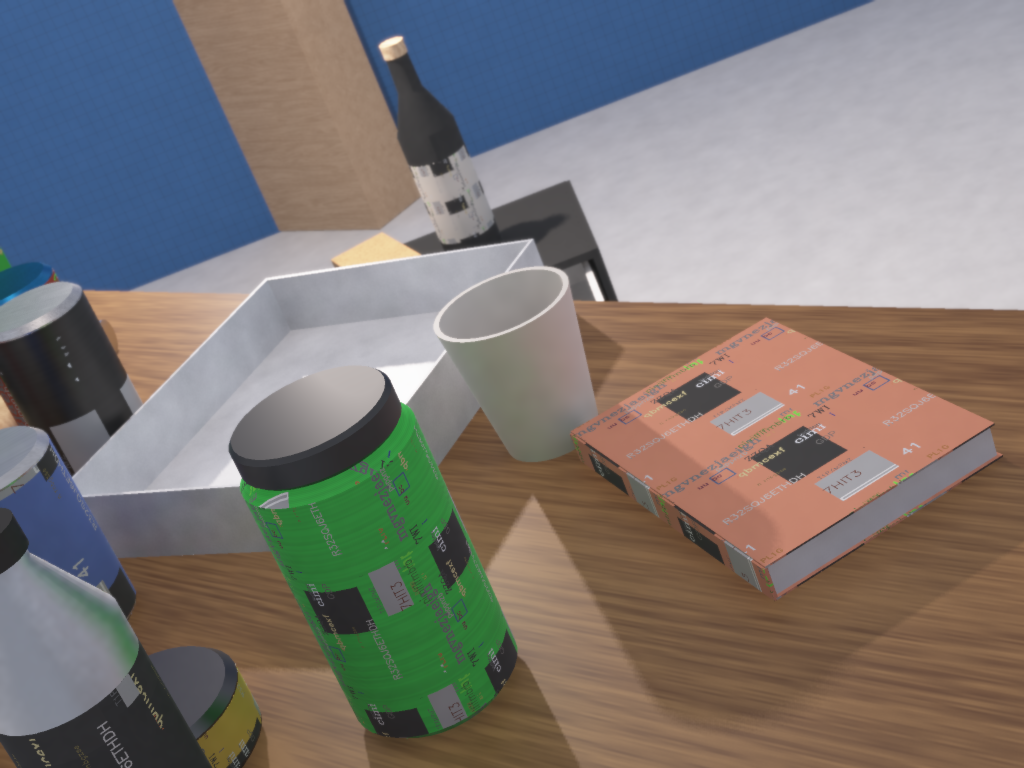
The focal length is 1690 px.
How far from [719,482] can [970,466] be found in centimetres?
11.1

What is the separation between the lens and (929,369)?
825mm

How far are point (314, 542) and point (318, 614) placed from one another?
0.04 meters

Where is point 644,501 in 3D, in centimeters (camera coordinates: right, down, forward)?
(6.3, 5.6, 80.4)

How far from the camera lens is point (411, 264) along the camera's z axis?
107.4 cm

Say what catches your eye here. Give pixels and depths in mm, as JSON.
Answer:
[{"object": "book", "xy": [783, 453], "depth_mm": 772}, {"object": "can", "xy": [64, 371], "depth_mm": 989}]

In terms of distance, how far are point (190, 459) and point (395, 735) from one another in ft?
1.19

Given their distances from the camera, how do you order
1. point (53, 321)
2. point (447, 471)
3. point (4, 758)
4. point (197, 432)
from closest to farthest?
point (4, 758), point (447, 471), point (53, 321), point (197, 432)

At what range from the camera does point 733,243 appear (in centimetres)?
300.0

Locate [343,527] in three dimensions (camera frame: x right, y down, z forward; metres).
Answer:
(-0.066, 0.056, 0.660)

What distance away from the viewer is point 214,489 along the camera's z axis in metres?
0.89

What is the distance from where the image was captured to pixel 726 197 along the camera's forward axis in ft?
10.45

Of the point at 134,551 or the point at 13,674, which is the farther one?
the point at 134,551

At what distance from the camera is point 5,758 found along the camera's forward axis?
81.9cm

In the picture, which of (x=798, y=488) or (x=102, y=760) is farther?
(x=798, y=488)

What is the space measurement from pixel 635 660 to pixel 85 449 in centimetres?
43.5

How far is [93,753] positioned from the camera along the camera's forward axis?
63.1cm

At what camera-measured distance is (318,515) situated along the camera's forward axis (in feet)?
2.15
